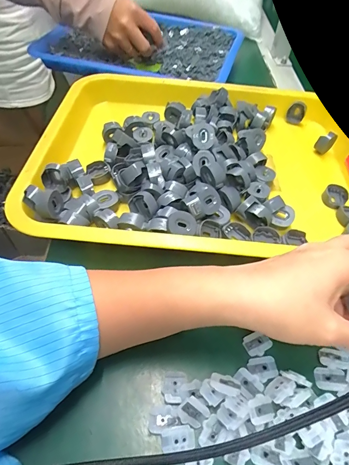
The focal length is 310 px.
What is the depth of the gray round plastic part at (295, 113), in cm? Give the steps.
Edge pixels: (300, 101), (291, 124)
True span: about 3.6 cm
Apparent span = sqrt((300 - 291)^2 + (124 - 101)^2) = 25 px
Distance from the camera = focal length * true span / apparent span = 310 * 3.6 / 25 = 44.6 cm
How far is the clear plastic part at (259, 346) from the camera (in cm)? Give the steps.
Edge pixels: (242, 344), (272, 344)
True span: about 2.4 cm
Apparent span = 272 - 242 = 30 px
Distance from the camera = focal length * true span / apparent span = 310 * 2.4 / 30 = 24.8 cm
